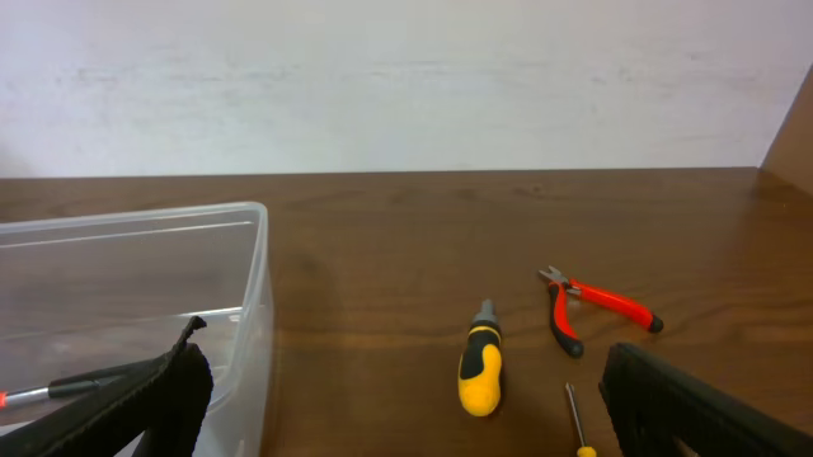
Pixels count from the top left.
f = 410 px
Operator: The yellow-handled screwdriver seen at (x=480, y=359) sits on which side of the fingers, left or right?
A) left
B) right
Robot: B) right
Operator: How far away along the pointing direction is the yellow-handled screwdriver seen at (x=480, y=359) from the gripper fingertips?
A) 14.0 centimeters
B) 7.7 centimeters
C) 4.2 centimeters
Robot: A) 14.0 centimeters
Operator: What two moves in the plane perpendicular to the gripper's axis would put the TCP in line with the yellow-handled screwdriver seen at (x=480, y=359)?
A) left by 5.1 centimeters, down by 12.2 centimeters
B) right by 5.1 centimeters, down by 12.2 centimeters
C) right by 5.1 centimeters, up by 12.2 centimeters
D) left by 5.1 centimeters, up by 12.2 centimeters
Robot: B) right by 5.1 centimeters, down by 12.2 centimeters
